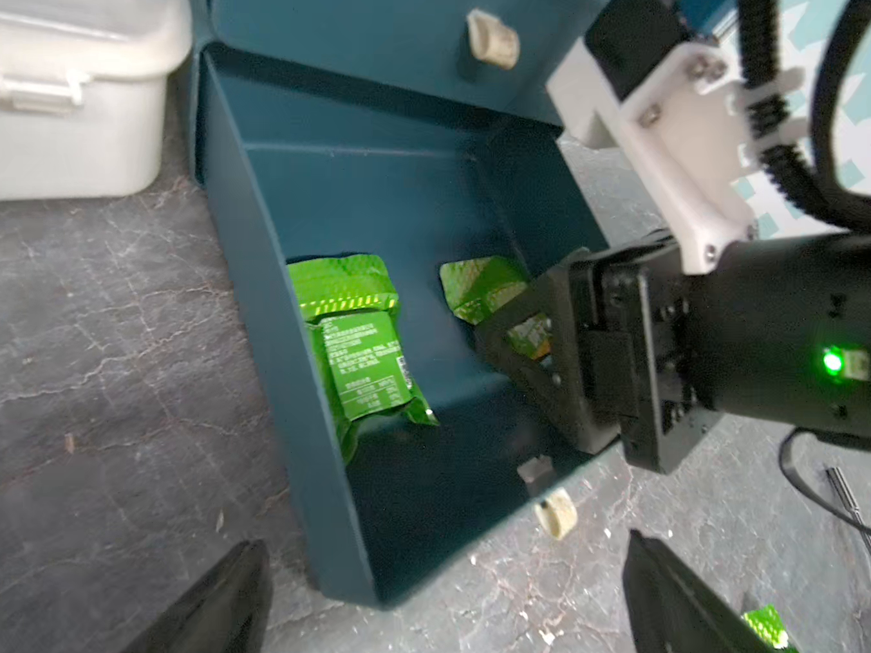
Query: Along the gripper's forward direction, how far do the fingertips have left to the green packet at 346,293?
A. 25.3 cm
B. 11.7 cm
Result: B. 11.7 cm
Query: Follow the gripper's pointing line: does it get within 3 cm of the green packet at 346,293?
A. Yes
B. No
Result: B. No
